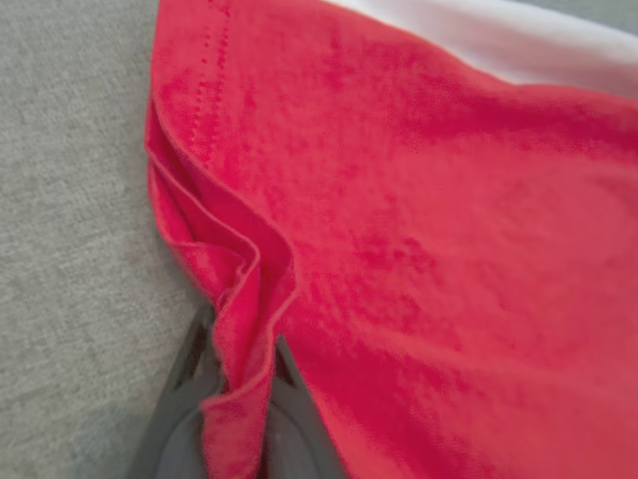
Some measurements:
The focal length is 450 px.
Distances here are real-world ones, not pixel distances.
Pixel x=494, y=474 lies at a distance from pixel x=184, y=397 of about 6.3 centimeters.
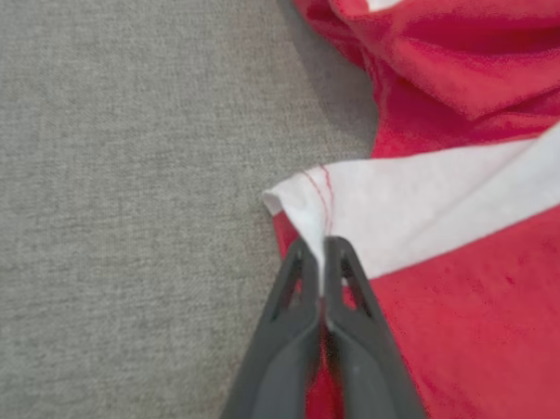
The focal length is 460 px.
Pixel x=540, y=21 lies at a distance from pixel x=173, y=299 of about 11.7 centimeters.
